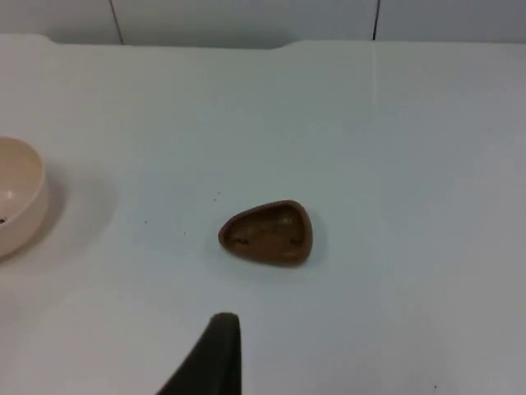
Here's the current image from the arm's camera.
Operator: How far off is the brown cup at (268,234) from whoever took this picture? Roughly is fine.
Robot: Roughly 51 cm
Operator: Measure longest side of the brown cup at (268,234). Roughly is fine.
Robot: Roughly 9 cm
